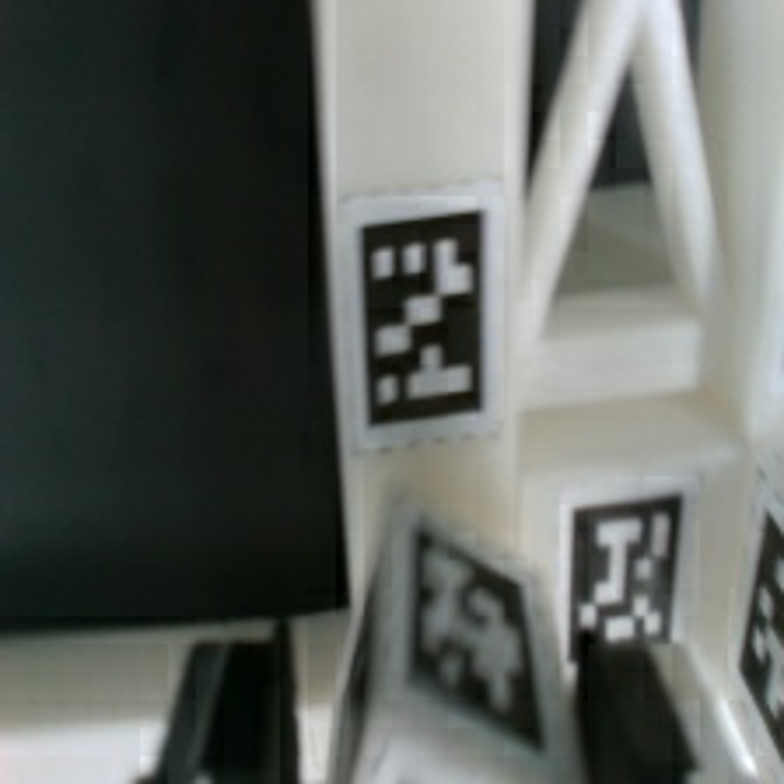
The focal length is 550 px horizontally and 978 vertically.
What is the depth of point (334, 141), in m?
0.081
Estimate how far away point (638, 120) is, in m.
0.177
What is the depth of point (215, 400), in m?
0.199
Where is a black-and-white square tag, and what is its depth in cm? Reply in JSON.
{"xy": [624, 558], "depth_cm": 9.9}
